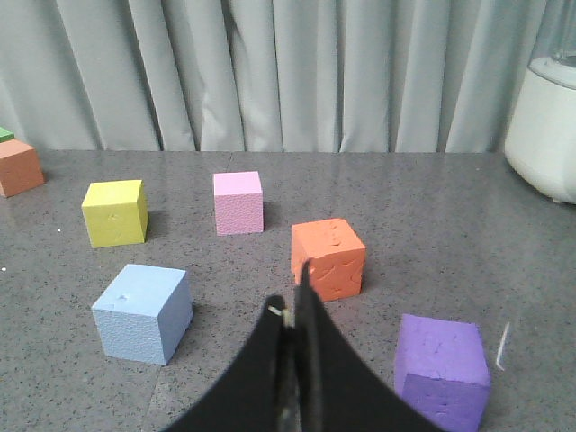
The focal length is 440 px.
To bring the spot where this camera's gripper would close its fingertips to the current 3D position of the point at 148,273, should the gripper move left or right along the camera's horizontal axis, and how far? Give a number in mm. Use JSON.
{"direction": "left", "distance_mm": 130}

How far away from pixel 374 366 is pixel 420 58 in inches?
20.12

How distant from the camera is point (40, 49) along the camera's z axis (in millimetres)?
720

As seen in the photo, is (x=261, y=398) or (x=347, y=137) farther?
(x=347, y=137)

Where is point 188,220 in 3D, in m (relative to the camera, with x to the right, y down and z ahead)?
(-0.131, 0.021, 0.600)

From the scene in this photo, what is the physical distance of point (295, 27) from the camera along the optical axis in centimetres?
69.0

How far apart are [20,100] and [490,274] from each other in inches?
30.58

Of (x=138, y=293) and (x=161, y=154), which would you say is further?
(x=161, y=154)

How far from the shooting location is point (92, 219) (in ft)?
1.72

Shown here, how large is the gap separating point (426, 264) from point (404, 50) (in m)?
0.37

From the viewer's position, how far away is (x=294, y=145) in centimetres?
79.6

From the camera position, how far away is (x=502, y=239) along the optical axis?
1.830 ft

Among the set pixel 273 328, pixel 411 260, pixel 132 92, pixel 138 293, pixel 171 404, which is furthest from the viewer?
pixel 132 92

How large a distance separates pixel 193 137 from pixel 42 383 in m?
0.51

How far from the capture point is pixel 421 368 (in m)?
0.32

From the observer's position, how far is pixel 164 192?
0.67 metres

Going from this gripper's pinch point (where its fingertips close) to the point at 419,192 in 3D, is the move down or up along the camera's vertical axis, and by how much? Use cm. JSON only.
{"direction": "up", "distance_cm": 5.2}

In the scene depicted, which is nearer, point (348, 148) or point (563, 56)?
point (563, 56)

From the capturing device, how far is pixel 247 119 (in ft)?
2.57

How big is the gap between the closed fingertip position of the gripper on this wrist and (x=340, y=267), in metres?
0.33

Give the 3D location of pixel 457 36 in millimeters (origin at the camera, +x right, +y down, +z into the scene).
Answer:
(273, -268, 709)

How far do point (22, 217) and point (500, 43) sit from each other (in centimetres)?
75.1

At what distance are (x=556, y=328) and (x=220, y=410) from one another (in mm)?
460

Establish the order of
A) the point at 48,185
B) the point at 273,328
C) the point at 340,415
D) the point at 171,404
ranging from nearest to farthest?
1. the point at 340,415
2. the point at 273,328
3. the point at 171,404
4. the point at 48,185

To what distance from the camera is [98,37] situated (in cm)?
69.7

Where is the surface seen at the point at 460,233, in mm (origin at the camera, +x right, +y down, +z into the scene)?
(224, 36, 570)

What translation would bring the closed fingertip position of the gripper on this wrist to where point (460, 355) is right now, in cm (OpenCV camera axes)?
(12.5, 7.8, 21.1)
